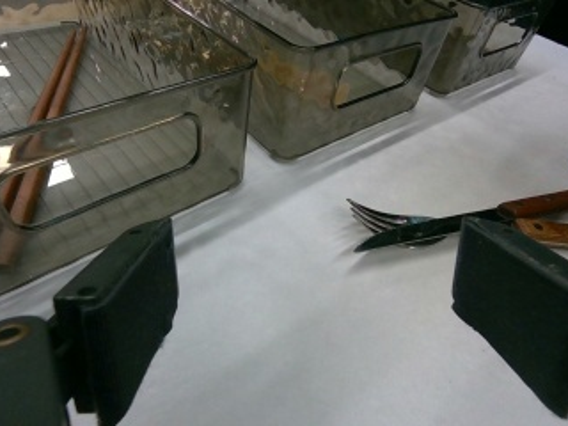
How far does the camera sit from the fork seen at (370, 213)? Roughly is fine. approximately 0.22 m
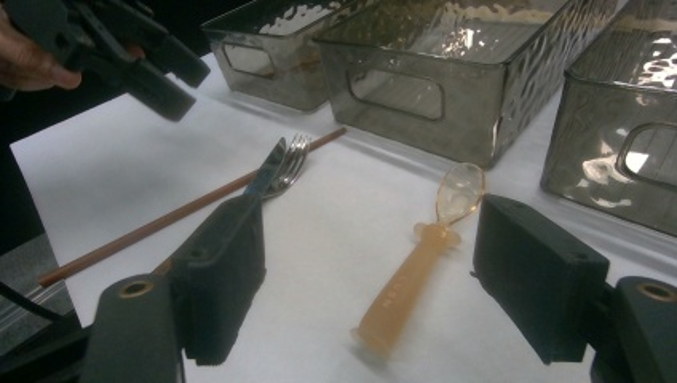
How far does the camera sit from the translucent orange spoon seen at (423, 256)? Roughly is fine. approximately 0.19 m
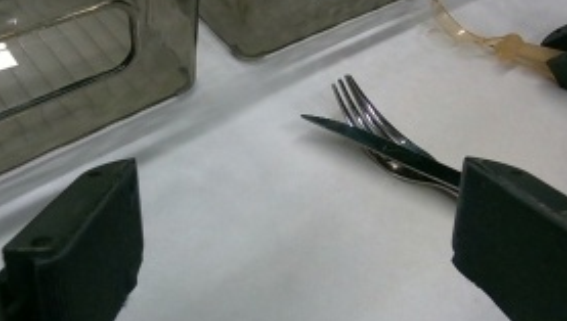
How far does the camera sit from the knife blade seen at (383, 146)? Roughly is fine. approximately 0.20 m
